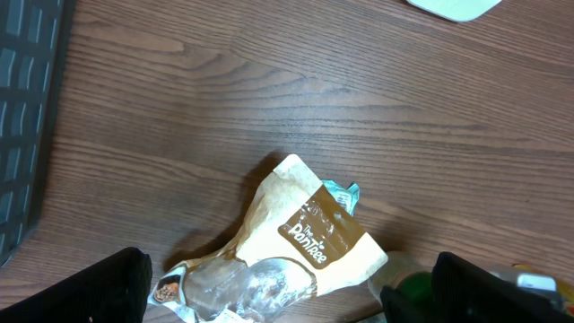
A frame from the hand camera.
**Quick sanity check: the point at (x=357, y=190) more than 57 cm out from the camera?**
No.

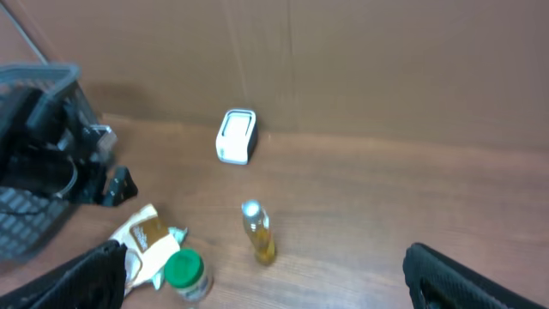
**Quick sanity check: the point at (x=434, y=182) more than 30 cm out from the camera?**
Yes.

